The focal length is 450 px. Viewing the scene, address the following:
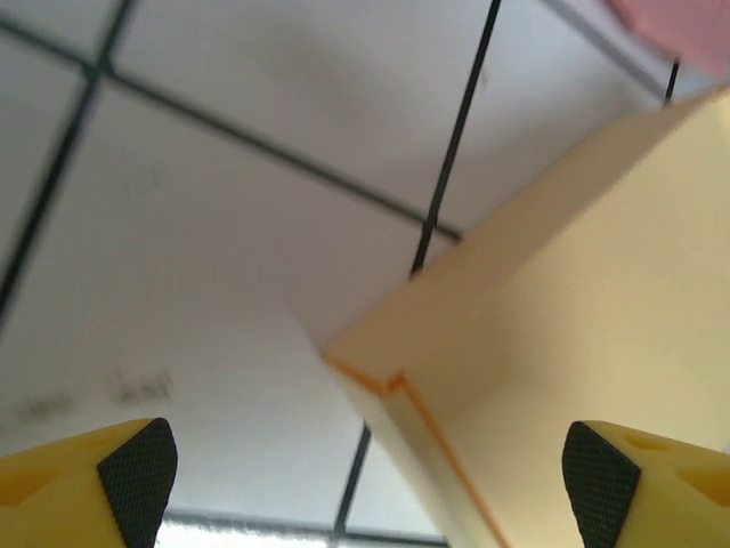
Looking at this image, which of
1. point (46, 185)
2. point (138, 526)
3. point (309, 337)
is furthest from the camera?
point (309, 337)

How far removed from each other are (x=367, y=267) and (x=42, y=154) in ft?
0.284

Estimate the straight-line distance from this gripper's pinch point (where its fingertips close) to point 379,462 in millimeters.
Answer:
53

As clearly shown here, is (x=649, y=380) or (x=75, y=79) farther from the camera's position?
(x=649, y=380)

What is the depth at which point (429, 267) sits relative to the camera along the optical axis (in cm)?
14.6

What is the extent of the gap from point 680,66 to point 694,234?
11.0 cm

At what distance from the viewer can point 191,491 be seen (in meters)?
0.117

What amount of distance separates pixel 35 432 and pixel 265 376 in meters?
0.054

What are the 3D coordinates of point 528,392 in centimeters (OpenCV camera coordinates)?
(4.3, 3.0, 11.6)

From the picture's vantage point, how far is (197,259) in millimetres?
117

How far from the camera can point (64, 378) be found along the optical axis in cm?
10.5

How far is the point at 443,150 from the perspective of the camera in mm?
149

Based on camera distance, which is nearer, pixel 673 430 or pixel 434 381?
pixel 434 381

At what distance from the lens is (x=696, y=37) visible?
208 millimetres

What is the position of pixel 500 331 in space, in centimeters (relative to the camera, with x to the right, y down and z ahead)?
(3.4, 1.4, 11.1)

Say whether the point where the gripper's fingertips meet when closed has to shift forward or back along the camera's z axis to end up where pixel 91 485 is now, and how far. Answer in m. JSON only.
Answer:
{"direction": "back", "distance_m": 0.026}

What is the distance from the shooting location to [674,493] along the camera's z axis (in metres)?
0.062

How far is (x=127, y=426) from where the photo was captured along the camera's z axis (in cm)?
8.5

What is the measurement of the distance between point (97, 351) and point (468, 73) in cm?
14.0

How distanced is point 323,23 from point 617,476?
0.132 m

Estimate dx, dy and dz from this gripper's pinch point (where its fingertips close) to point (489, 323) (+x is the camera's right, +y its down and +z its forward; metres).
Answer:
(0.029, -0.023, 0.016)

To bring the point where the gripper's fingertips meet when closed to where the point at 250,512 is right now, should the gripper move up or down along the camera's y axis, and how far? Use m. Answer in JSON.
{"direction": "down", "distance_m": 0.031}

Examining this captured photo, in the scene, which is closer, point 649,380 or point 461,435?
point 461,435

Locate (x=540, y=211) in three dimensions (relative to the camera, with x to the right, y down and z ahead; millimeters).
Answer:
(55, -20, 139)

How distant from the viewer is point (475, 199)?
155mm

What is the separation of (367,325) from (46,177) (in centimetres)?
8.8

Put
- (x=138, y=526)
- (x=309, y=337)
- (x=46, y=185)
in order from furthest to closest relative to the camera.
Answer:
(x=309, y=337)
(x=46, y=185)
(x=138, y=526)
